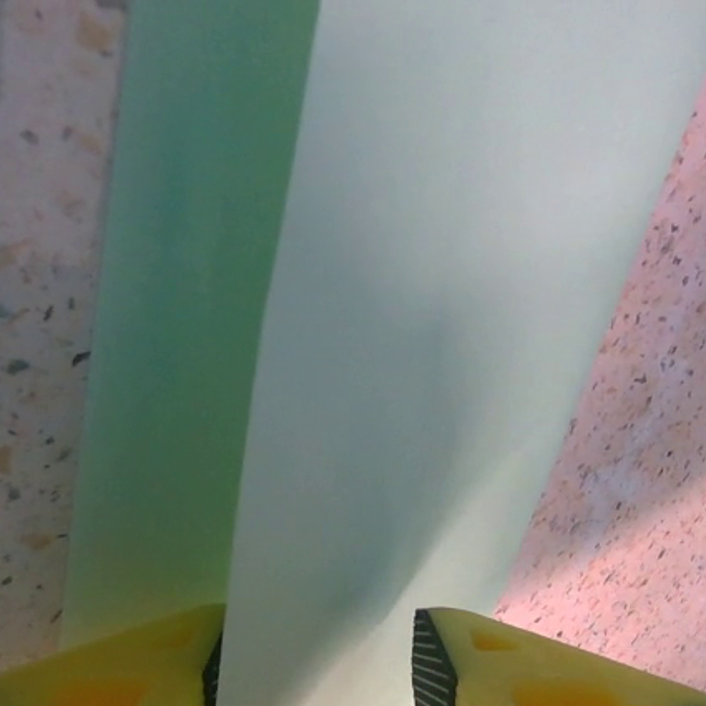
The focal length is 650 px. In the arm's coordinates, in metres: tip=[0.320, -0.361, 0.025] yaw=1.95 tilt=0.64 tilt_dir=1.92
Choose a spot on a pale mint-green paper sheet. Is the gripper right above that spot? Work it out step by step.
Pale mint-green paper sheet: pixel (485, 145)
Where the gripper would land: (300, 602)
Offset right in the picture ~ 0.032 m
Offset up in the picture ~ 0.064 m
Picture right, in the arm's axes = (cos(yaw), sin(yaw)) = (cos(1.95), sin(1.95)) = (-0.370, 0.929)
Picture up, in the arm's axes = (-sin(yaw), cos(yaw)) = (-0.929, -0.370)
Move = offset right * picture right + offset up * picture up = 0.032 * (-0.370, 0.929) + 0.064 * (-0.929, -0.370) = (-0.071, 0.006) m
Target = tip + move = (0.320, -0.361) + (-0.071, 0.006) = (0.249, -0.355) m
Distance to move = sqrt((-0.071)**2 + 0.006**2) = 0.071 m
Lined up (within 0.02 m)? 0.071 >= 0.02, so no
